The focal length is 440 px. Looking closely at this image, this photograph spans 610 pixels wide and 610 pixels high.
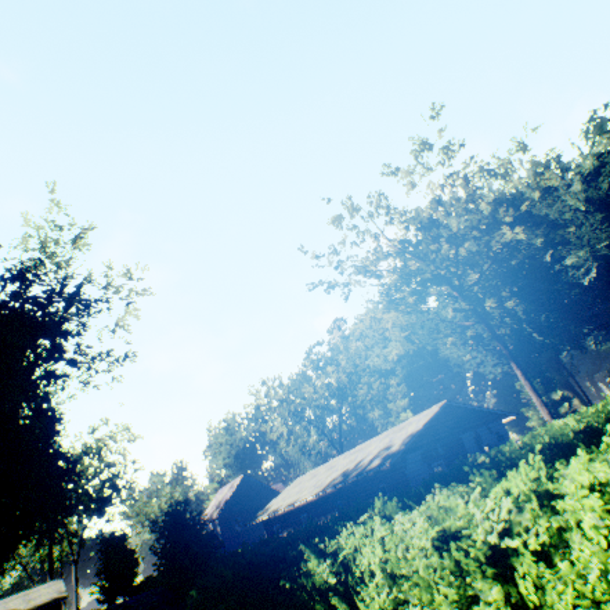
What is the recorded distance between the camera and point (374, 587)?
24.4 ft

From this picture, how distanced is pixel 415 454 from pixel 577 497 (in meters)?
22.1

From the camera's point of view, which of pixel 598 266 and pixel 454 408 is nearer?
pixel 454 408

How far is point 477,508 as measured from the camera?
19.5ft

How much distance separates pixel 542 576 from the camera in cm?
535

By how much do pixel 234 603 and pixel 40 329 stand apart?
2441cm

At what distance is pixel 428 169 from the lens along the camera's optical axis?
3406 centimetres

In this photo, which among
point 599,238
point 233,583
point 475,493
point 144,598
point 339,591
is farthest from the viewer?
point 599,238

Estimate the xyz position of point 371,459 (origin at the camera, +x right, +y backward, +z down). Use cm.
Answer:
(419, -2751, 962)

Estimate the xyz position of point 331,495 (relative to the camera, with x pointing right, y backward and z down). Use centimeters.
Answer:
(190, -3081, 1322)

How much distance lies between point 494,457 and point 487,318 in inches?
899

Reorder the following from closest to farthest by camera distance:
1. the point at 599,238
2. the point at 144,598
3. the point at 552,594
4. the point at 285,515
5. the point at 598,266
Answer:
1. the point at 552,594
2. the point at 144,598
3. the point at 285,515
4. the point at 599,238
5. the point at 598,266

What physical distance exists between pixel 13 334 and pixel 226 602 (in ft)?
57.4

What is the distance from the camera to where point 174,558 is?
62.7 ft

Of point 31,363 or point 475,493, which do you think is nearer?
point 475,493

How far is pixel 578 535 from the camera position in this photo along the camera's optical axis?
487 centimetres

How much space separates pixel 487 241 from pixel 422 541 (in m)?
28.1

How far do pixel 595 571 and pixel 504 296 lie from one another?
36.7 metres

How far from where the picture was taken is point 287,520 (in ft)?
118

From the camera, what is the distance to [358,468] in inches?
1096

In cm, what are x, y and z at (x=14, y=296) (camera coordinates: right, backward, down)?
(-1488, -2320, -42)

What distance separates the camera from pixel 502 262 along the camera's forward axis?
61.5m

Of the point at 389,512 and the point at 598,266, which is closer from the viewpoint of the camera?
the point at 389,512
